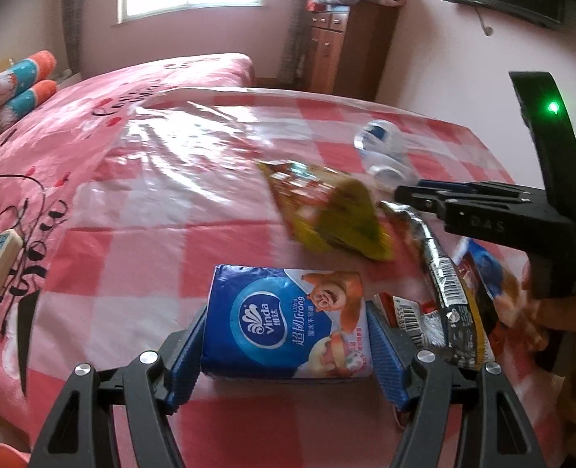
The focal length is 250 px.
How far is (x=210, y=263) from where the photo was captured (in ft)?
0.470

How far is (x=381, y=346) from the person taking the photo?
8.5 cm

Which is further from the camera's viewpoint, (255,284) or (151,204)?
(151,204)

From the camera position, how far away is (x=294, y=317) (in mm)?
100

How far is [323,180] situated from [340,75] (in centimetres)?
147.4

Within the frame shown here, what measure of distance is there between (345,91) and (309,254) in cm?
152.0

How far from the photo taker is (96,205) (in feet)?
0.522

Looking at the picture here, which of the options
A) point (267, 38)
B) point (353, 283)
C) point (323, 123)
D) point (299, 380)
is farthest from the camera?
point (267, 38)

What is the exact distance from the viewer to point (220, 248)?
15.1 centimetres

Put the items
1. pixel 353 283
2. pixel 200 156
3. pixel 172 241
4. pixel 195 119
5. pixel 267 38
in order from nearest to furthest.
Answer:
pixel 353 283 → pixel 172 241 → pixel 200 156 → pixel 195 119 → pixel 267 38

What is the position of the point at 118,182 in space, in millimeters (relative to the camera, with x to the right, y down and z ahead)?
(-147, -46, 178)

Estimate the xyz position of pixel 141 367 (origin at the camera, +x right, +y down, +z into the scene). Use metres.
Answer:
(-0.048, 0.043, 0.063)

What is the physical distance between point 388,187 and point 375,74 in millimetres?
1477

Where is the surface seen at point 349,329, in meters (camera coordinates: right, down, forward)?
(0.026, 0.040, 0.098)

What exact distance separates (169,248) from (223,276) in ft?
0.192

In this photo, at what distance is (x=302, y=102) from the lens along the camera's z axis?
310 mm

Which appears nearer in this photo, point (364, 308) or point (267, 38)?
point (364, 308)

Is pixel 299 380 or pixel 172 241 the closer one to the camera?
pixel 299 380

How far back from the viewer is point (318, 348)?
92mm

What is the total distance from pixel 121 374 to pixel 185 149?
20.3cm

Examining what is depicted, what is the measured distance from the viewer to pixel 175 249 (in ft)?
0.477

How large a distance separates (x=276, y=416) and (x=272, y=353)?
0.126 feet

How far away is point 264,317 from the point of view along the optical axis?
0.325 ft
